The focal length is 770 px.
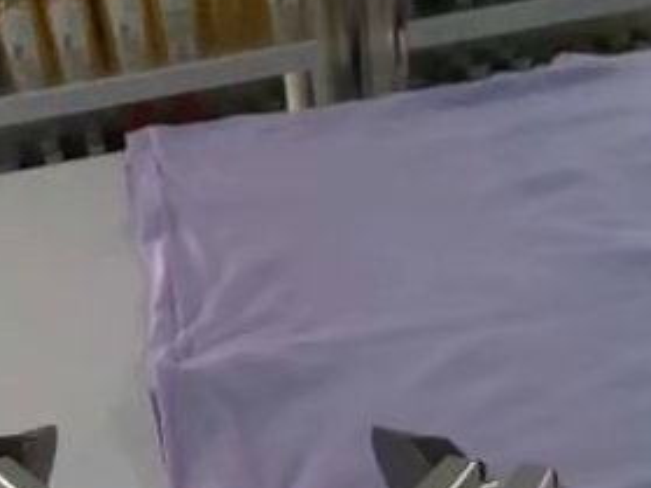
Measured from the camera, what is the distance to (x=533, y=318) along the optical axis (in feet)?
1.184

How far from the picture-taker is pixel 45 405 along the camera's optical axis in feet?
1.030

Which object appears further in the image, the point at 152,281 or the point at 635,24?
the point at 635,24

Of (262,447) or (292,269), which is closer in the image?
(262,447)

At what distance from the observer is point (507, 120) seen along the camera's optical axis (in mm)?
567

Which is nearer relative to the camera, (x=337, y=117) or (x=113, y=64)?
(x=337, y=117)

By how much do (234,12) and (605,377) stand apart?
854 mm

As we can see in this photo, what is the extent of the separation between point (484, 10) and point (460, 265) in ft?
2.689

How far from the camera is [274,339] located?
0.352m

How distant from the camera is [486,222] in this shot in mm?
439

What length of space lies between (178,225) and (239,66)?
2.122ft

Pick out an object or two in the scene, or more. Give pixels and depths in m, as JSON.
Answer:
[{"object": "lavender T-shirt", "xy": [542, 255], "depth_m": 0.407}]

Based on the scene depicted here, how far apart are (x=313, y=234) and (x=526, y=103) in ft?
0.759

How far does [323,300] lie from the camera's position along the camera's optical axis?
1.250ft

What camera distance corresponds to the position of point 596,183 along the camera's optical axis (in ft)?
1.553

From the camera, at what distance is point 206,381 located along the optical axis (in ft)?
1.054

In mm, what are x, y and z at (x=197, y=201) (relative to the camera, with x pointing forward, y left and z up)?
(480, 81, 26)

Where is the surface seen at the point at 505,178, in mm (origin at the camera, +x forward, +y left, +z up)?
(488, -103, 38)
